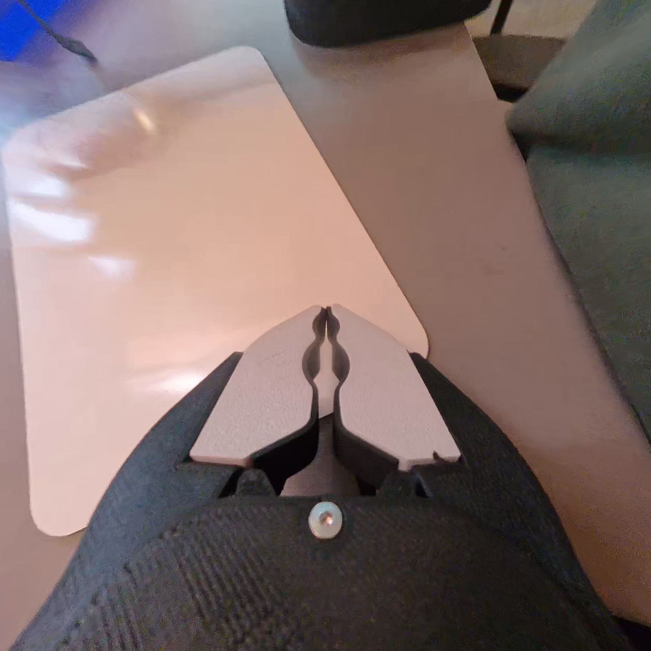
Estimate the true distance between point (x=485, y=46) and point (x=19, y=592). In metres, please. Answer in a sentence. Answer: From point (x=485, y=46) to point (x=19, y=592) it is 0.595 meters.
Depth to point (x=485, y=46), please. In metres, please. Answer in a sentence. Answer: The depth of point (x=485, y=46) is 0.327 meters.
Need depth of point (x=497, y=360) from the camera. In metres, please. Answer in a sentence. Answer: Point (x=497, y=360) appears at a camera distance of 0.156 meters.
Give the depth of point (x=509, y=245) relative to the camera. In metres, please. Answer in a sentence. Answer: The depth of point (x=509, y=245) is 0.178 meters.
